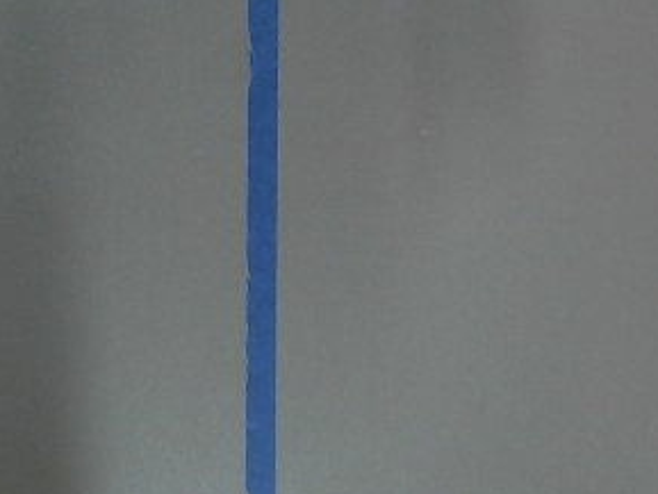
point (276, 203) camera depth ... 0.34 m
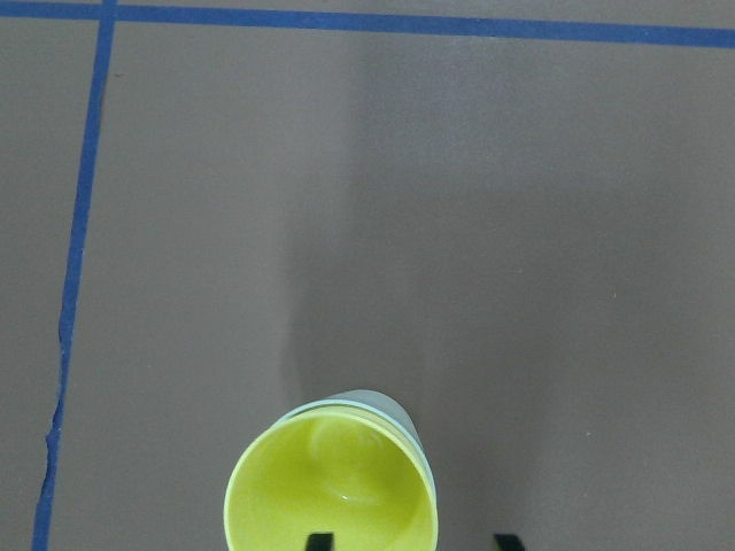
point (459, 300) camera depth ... 0.29 m
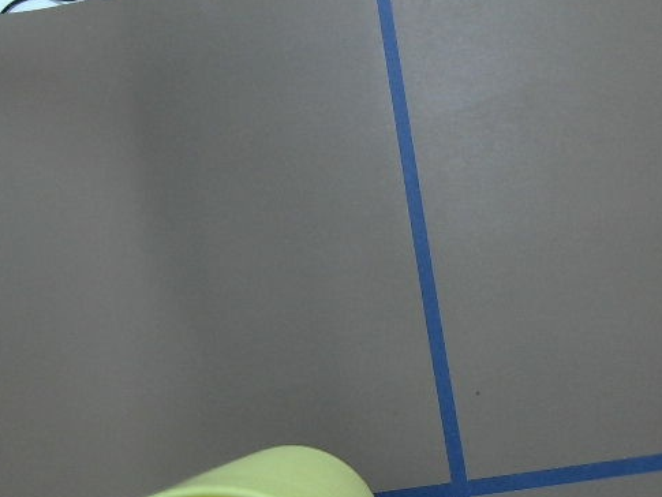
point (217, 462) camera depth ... 0.42 m
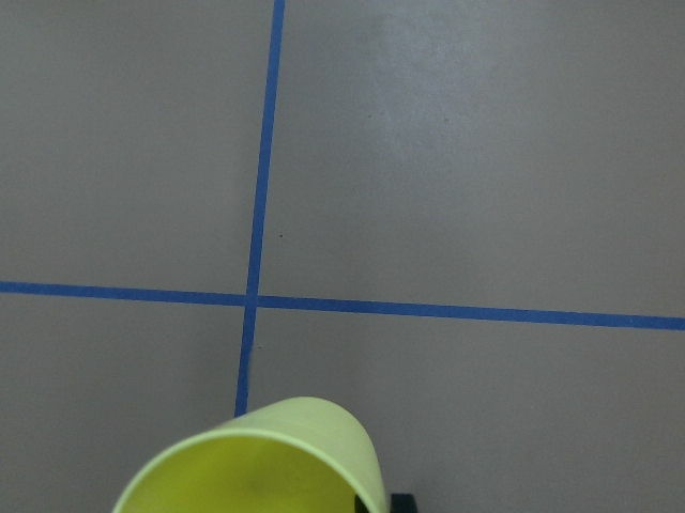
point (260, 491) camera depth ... 0.21 m
